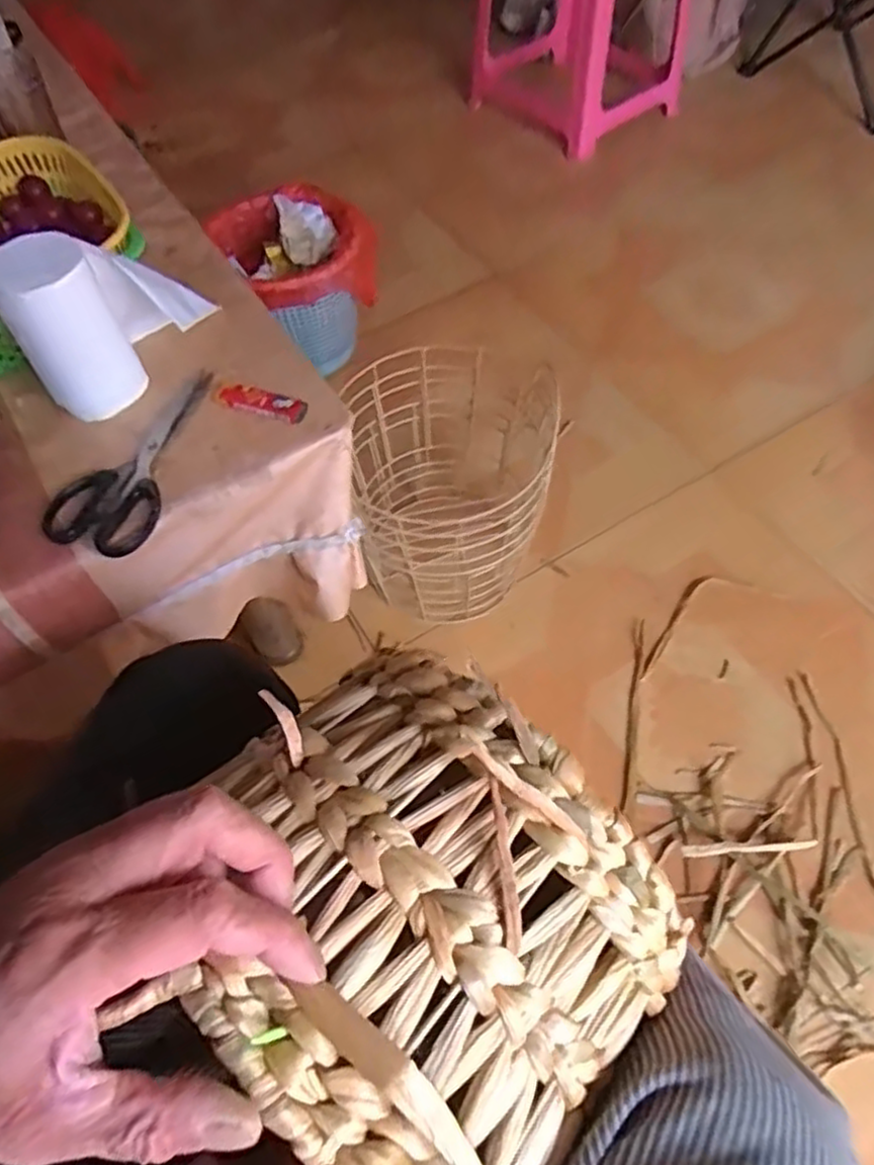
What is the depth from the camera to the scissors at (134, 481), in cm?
58.4
